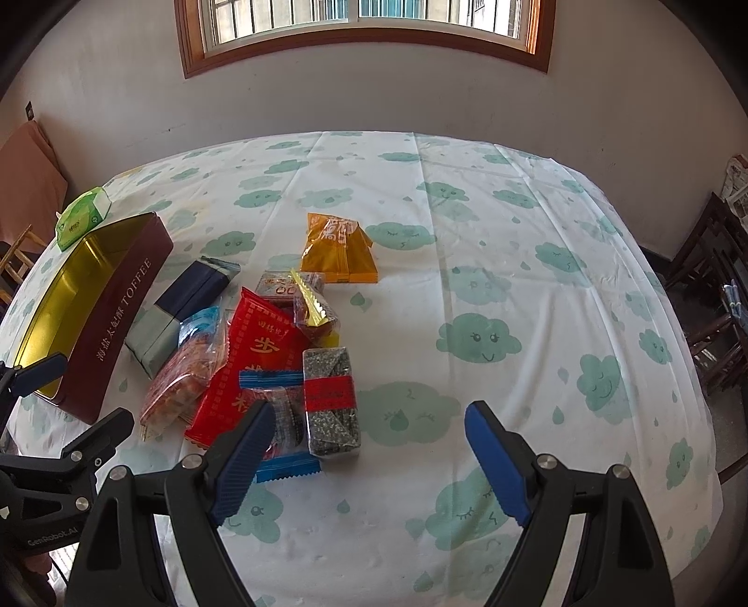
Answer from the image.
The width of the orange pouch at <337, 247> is 2.3 in.
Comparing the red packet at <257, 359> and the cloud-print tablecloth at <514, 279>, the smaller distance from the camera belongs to the red packet.
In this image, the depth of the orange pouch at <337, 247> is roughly 9.1 in.
